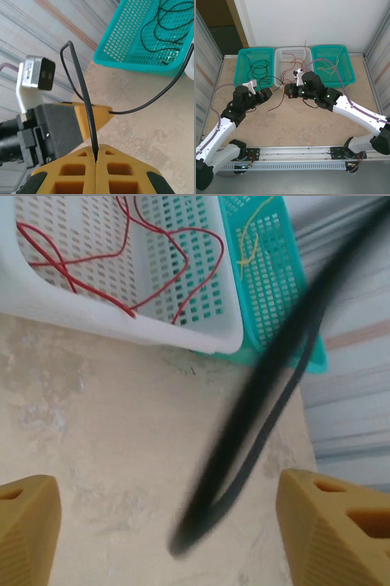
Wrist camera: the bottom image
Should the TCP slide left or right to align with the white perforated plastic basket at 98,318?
left
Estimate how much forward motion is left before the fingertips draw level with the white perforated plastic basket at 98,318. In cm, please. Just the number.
15.7
